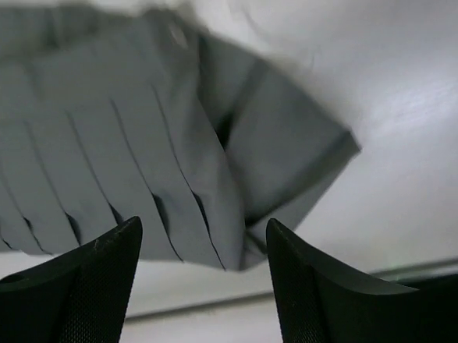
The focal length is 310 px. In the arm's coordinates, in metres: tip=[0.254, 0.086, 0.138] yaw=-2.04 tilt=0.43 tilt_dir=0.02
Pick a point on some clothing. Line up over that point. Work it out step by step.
Clothing: at (101, 118)
Spot straight below the gripper: (236, 149)
Gap right in the picture ≈ -0.099 m
Gap up in the picture ≈ 0.024 m
Picture right, in the arm's axes = (cos(yaw), sin(yaw)) = (cos(-2.04), sin(-2.04)) = (-0.452, -0.892)
Picture up, in the arm's axes = (-sin(yaw), cos(yaw)) = (0.892, -0.452)
Move = gap right × picture right + gap up × picture up = -0.099 × (-0.452, -0.892) + 0.024 × (0.892, -0.452) = (0.066, 0.077) m
Target = tip + move = (0.254, 0.086) + (0.066, 0.077) = (0.320, 0.163) m
Length of the move = √(0.066² + 0.077²) = 0.101 m
Lined up already (within 0.02 m)? 0.101 ≥ 0.02, so no
